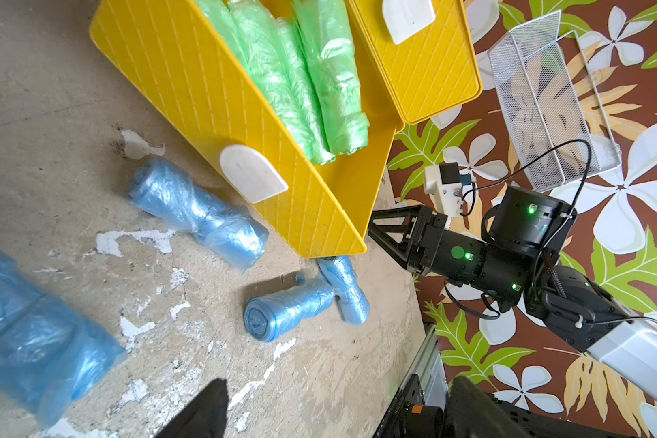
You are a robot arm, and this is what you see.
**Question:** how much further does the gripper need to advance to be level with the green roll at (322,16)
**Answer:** roughly 182 mm

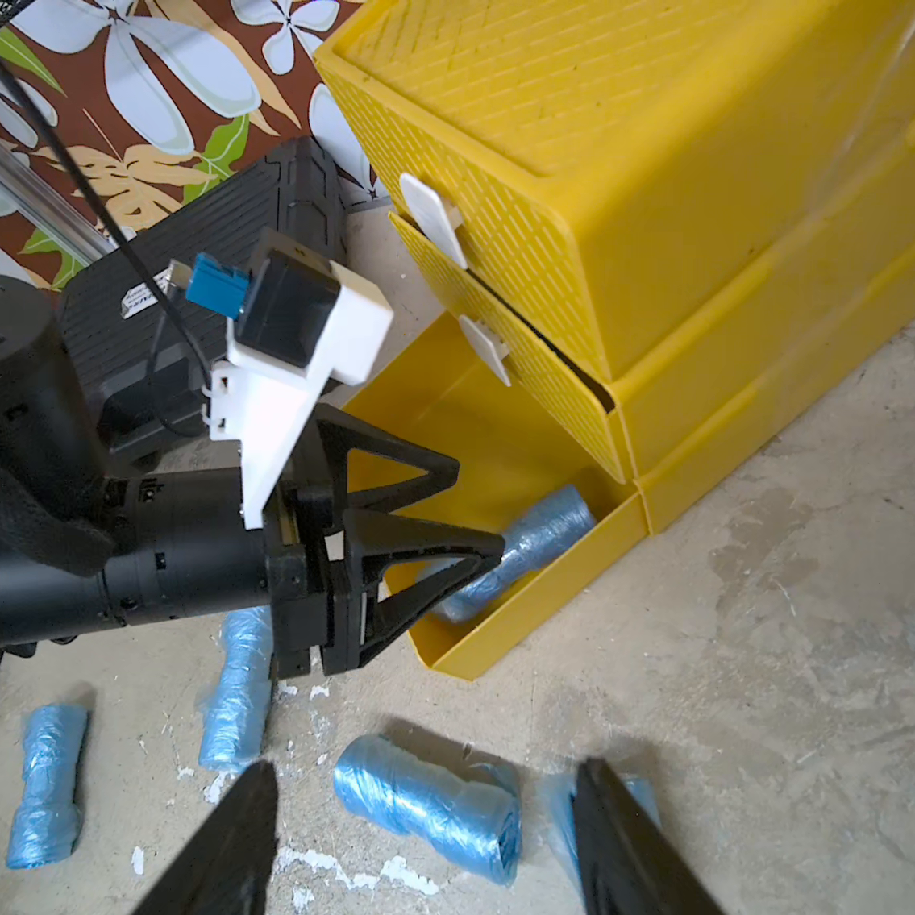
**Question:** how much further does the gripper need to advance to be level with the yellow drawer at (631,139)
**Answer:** roughly 97 mm

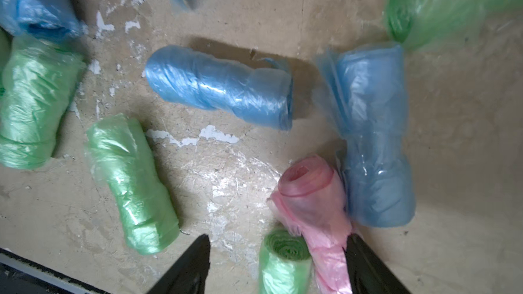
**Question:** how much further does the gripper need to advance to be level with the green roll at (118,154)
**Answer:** roughly 66 mm

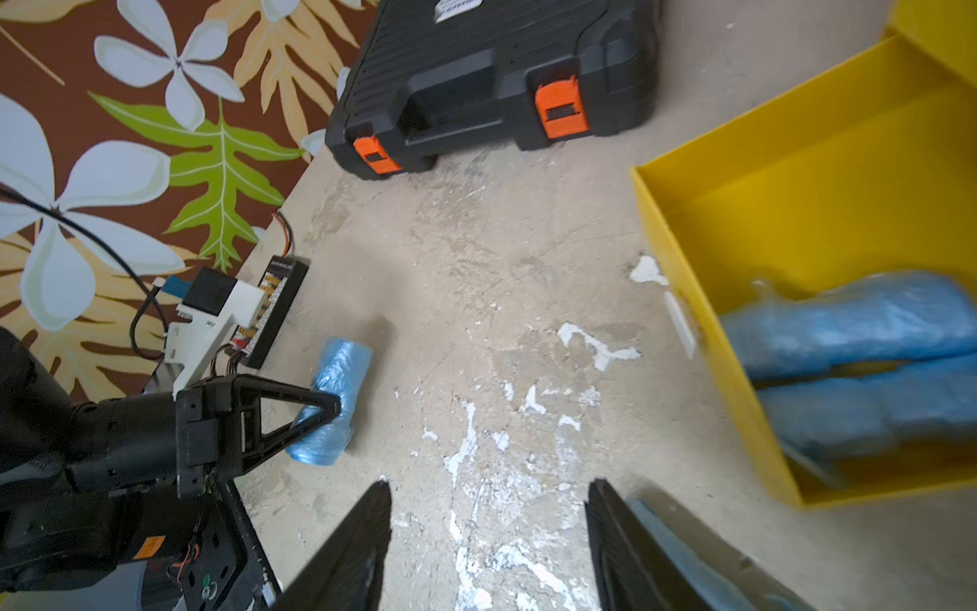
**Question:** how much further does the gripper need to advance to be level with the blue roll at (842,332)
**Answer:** roughly 83 mm

